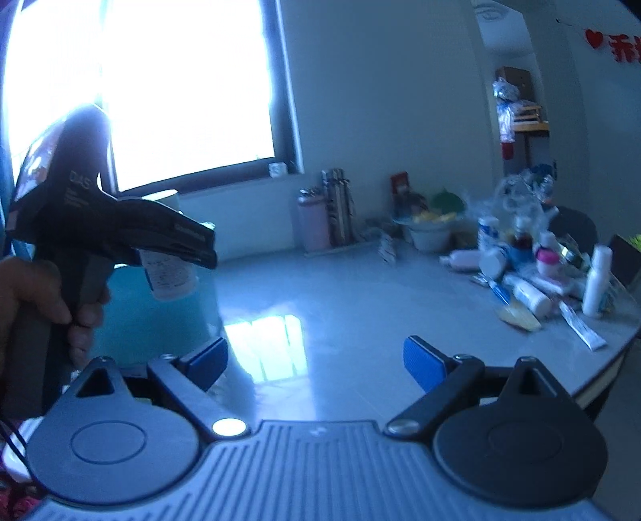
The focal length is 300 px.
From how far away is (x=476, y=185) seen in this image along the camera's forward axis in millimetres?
1006

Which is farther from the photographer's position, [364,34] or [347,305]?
[364,34]

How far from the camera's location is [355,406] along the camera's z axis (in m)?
0.285

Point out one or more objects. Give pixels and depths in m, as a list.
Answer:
- worktop (361, 305): 0.501 m

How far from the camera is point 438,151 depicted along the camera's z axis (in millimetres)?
936

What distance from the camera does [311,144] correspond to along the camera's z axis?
85.0cm

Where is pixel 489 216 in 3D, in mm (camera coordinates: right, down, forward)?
(409, -135, 632)

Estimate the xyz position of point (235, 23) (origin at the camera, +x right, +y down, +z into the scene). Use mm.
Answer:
(-311, -908, 775)

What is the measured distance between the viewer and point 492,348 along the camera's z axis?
0.330m

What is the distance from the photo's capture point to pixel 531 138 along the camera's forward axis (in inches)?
107.78

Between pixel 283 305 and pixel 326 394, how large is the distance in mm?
258

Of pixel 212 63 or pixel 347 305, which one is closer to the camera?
pixel 347 305

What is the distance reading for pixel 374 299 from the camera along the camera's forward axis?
0.517m

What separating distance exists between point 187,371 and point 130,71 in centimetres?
120.5

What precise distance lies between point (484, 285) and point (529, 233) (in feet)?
0.457

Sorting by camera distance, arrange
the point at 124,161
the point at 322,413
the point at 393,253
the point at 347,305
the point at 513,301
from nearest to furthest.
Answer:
the point at 322,413 < the point at 513,301 < the point at 347,305 < the point at 393,253 < the point at 124,161

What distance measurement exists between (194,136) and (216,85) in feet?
0.654

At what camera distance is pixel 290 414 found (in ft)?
0.932
